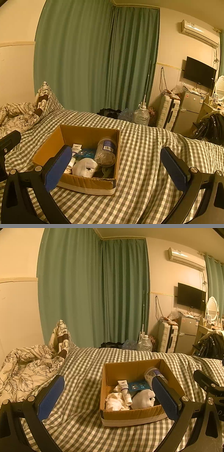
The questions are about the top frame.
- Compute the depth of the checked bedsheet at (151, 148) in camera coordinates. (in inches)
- 15.3 inches.
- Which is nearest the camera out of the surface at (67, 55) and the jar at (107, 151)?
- The jar at (107, 151).
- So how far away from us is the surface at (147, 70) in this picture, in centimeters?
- 190.0 centimeters.
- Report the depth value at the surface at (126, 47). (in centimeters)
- 183.0 centimeters.
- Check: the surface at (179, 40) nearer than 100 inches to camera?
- Yes.
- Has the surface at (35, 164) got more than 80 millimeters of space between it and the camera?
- Yes.
